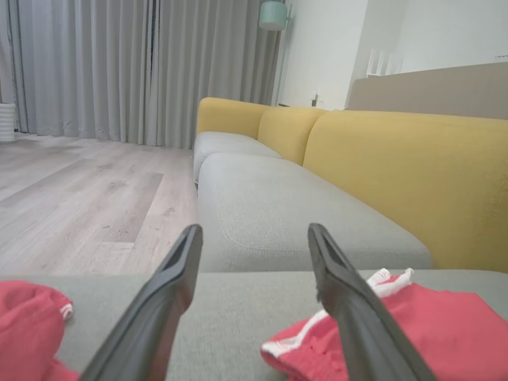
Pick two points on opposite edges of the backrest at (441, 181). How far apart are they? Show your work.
Actual span ≈ 41.4 cm
Endpoints: (432, 256), (449, 116)
Span in the image = √((449 − 432)² + (256 − 116)²) = 141 px
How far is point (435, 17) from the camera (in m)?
1.42
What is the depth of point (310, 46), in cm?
235.2
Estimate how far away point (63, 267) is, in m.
0.91
